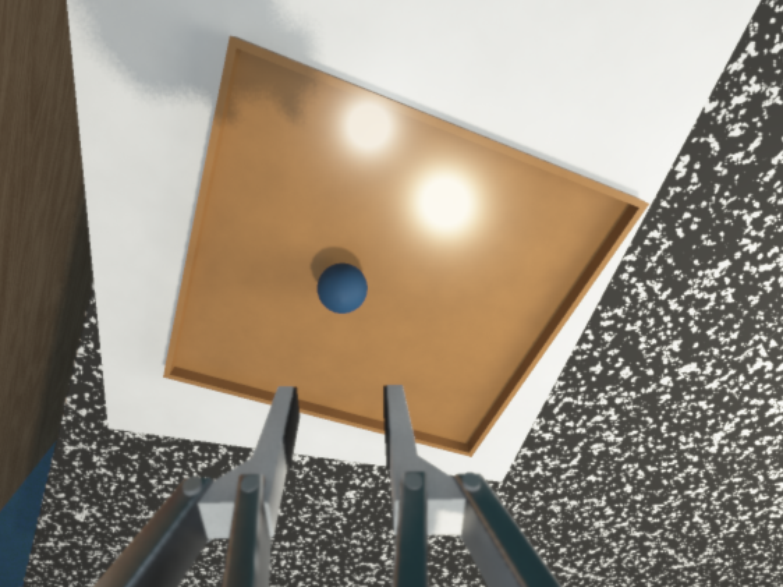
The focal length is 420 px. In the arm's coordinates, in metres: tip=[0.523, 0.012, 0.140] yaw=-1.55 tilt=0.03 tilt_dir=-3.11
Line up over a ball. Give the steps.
Ball: pixel (342, 287)
Where the gripper would land: (353, 213)
Offset right in the picture ~ -0.009 m
Offset up in the picture ~ -0.044 m
Picture right, in the arm's axes = (cos(yaw), sin(yaw)) = (cos(-1.55), sin(-1.55)) = (0.021, -1.000)
Picture up, in the arm's axes = (-sin(yaw), cos(yaw)) = (1.000, 0.021)
Move = offset right * picture right + offset up * picture up = -0.009 * (0.021, -1.000) + (-0.044) * (1.000, 0.021) = (-0.044, 0.008) m
New position = tip + move = (0.523, 0.012) + (-0.044, 0.008) = (0.479, 0.020) m
Distance to move = sqrt((-0.044)**2 + 0.008**2) = 0.045 m
Lined up before moving (within 0.02 m)? 0.045 >= 0.02, so no
